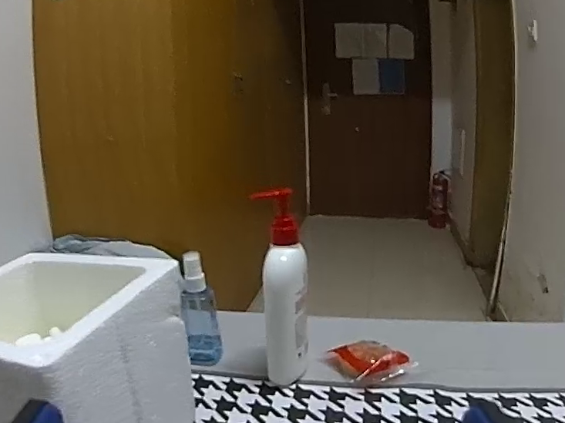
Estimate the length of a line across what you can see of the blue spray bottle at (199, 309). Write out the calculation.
Actual span ≈ 13.5 cm
Endpoints: (191, 251), (208, 366)
Span in pixels = √((208 − 191)² + (366 − 251)²) = 116 px
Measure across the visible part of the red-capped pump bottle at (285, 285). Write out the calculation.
Actual span ≈ 4.6 cm
Endpoints: (262, 288), (308, 284)
Span in pixels = √((308 − 262)² + (288 − 284)²) = 46 px
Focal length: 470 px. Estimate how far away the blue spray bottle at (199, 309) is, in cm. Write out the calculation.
Distance from the camera = focal length × actual span / span in pixels = 470 × 13.5 / 116 = 54.7 cm
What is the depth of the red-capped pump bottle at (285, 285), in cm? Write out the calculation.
Distance from the camera = focal length × actual span / span in pixels = 470 × 4.6 / 46 = 47.0 cm
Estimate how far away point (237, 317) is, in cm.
64.5
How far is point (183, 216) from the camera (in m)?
1.59
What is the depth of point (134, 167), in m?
1.56
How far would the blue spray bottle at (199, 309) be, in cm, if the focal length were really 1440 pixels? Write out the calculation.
Distance from the camera = focal length × actual span / span in pixels = 1440 × 13.5 / 116 = 167.6 cm
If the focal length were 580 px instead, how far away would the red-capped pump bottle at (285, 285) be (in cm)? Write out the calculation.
Distance from the camera = focal length × actual span / span in pixels = 580 × 4.6 / 46 = 58.0 cm
